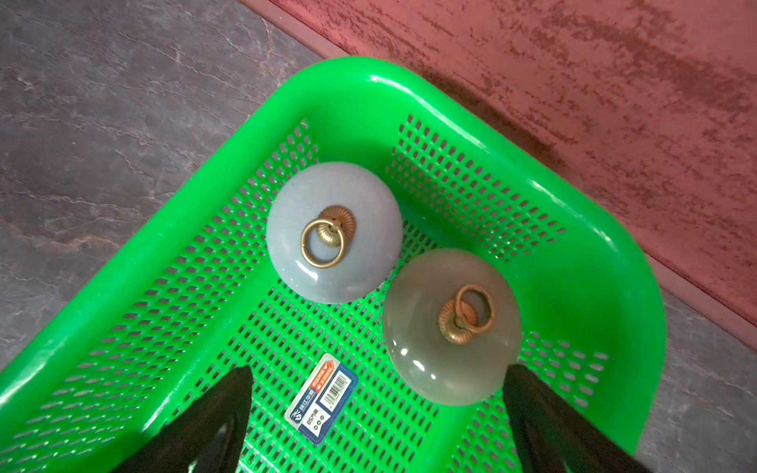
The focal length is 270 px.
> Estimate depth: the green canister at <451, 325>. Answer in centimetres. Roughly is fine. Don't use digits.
fourteen centimetres
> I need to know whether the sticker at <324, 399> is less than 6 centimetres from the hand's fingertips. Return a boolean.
false
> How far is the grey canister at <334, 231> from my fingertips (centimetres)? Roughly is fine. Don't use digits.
seven centimetres
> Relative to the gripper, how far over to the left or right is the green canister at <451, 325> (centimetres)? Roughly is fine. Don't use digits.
right: four centimetres
